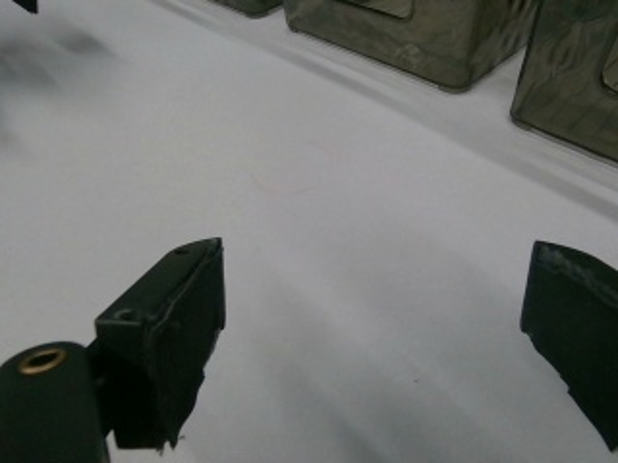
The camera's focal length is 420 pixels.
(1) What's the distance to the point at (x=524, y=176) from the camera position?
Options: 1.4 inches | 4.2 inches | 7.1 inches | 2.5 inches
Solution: 7.1 inches
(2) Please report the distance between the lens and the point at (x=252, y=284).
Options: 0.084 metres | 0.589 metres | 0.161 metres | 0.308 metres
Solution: 0.161 metres
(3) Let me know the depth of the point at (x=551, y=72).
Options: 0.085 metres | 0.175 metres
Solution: 0.175 metres
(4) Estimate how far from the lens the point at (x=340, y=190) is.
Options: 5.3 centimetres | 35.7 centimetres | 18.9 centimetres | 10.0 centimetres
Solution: 18.9 centimetres
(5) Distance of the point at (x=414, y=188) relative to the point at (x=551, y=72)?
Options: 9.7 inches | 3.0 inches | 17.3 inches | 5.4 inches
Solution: 3.0 inches
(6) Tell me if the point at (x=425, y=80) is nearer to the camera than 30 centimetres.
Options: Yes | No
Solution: Yes
